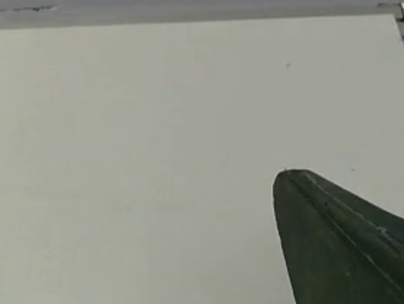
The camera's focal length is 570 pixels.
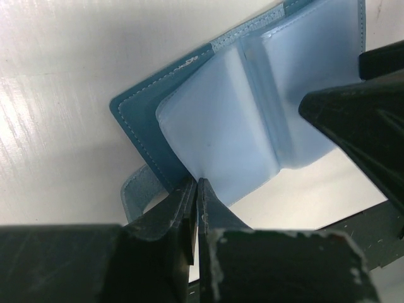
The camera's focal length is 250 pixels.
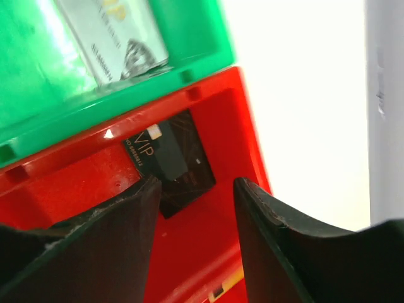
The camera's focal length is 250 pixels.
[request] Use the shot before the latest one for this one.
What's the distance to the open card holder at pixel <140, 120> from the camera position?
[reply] It's roughly 4.9 in from the lens.
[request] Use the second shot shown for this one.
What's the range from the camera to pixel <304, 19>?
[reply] Looks like 5.1 in.
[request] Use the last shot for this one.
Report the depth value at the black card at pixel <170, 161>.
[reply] Depth: 8.2 in.
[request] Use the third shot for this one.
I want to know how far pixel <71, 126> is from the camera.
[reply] 4.2 in from the camera.
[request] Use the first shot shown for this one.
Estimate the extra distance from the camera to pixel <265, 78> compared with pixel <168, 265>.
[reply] Looks like 4.8 in.
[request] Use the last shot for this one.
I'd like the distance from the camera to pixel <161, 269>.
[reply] Roughly 6.9 in from the viewpoint.
